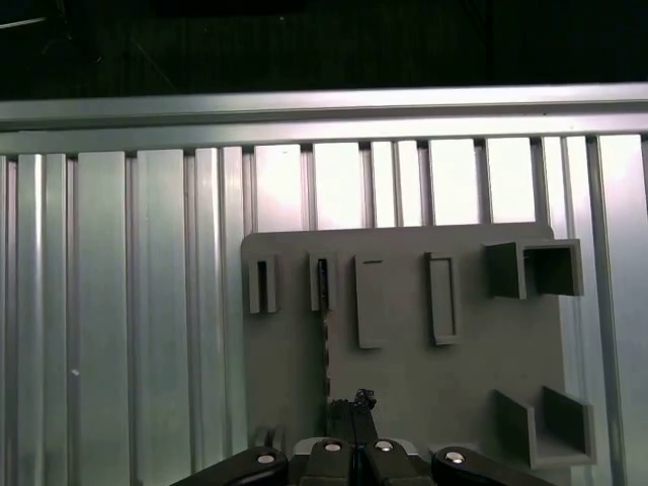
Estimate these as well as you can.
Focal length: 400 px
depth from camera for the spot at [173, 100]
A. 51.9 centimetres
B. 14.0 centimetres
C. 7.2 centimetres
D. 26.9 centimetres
D.
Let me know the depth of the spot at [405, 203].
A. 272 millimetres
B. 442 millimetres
A.
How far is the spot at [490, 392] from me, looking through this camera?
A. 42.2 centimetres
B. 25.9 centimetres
B.
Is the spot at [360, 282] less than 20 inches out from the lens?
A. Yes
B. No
A.
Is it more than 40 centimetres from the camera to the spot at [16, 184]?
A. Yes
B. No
B.
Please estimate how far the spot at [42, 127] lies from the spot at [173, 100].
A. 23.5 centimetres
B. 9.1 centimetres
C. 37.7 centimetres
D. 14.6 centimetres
B.
